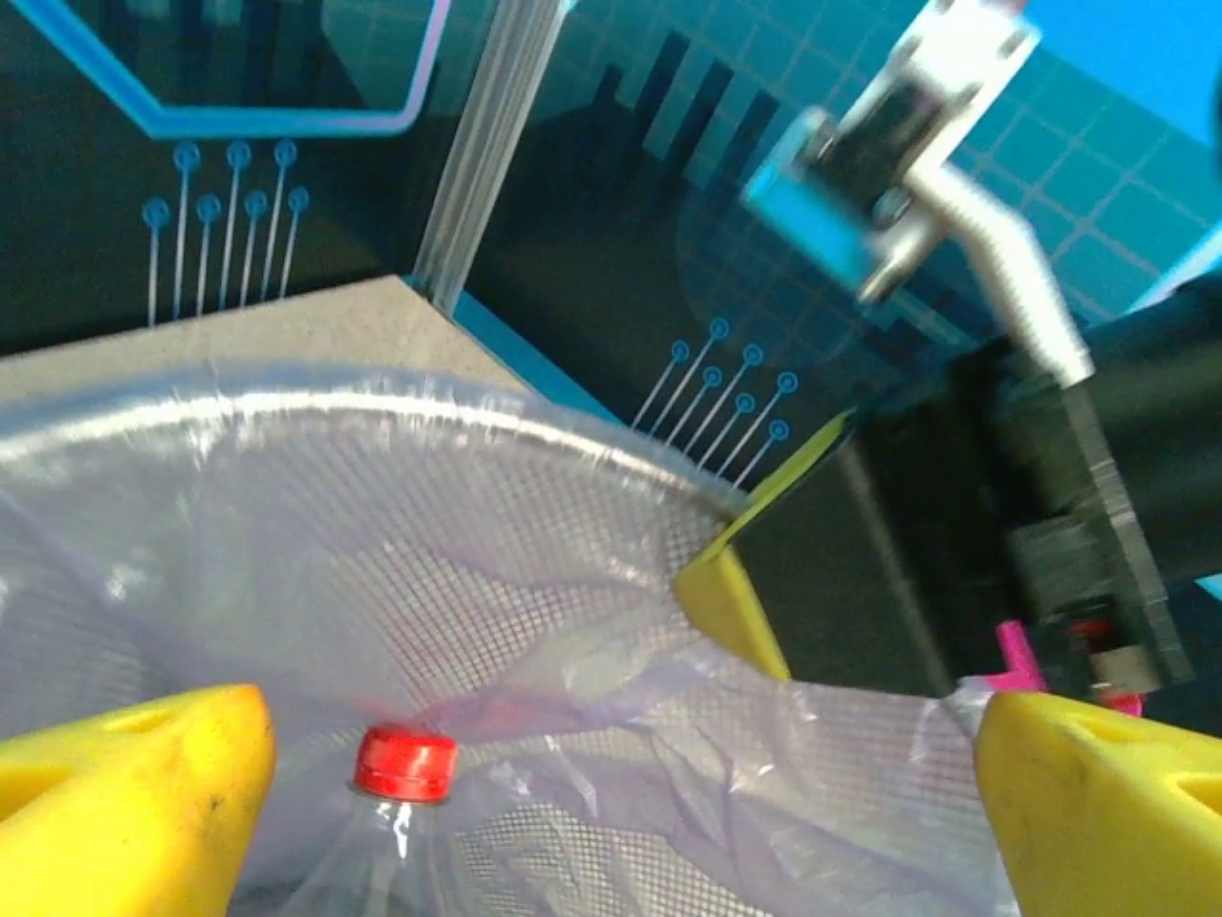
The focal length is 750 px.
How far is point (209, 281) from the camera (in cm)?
55.1
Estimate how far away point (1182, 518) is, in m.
0.137
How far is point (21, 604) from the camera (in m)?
0.130
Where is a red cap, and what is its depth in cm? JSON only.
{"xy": [405, 761], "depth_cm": 22.1}
